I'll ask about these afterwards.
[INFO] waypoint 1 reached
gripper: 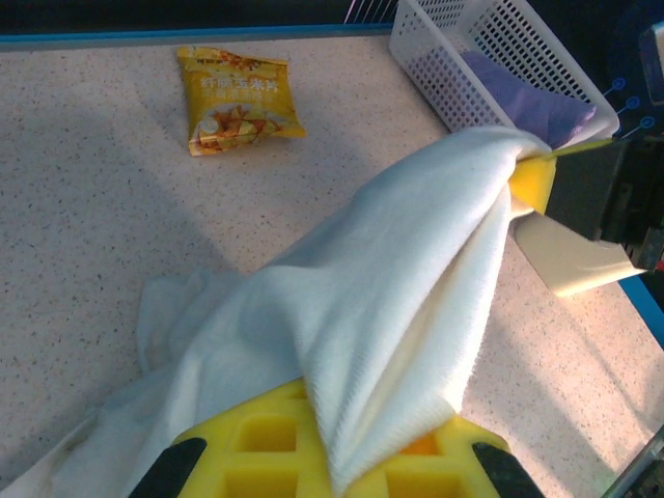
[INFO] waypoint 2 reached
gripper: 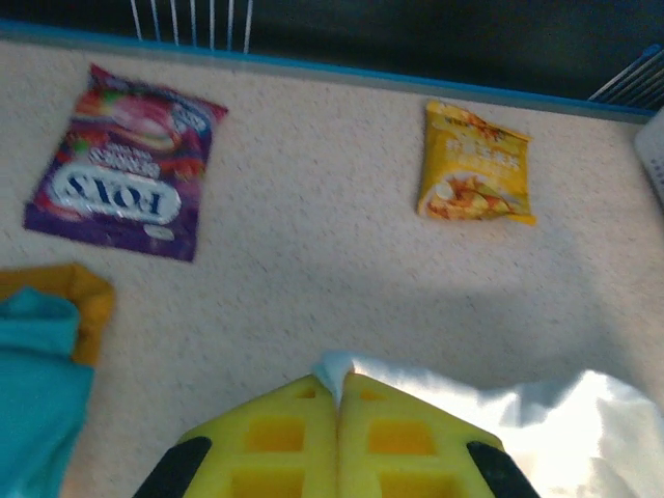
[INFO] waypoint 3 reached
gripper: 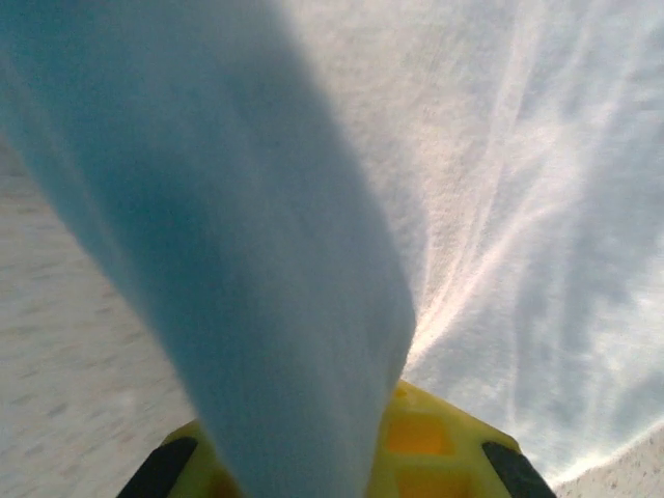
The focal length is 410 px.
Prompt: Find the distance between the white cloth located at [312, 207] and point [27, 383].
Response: 12.2 centimetres.

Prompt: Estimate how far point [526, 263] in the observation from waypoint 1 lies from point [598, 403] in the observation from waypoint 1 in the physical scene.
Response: 19.9 centimetres.

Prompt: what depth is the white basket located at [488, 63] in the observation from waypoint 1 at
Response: 63.4 centimetres.

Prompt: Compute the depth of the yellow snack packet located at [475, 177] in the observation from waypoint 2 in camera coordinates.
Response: 44.5 centimetres.

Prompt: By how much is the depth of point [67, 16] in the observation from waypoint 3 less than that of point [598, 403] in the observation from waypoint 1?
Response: 39.2 centimetres.

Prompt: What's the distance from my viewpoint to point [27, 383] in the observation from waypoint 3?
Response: 14.5 centimetres.

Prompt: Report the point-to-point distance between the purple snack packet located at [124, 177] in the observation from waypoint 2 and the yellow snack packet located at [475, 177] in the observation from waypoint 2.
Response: 34.9 centimetres.

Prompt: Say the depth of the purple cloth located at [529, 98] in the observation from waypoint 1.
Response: 57.5 centimetres.

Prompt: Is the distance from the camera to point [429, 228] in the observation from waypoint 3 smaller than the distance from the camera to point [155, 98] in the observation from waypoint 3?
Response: No.

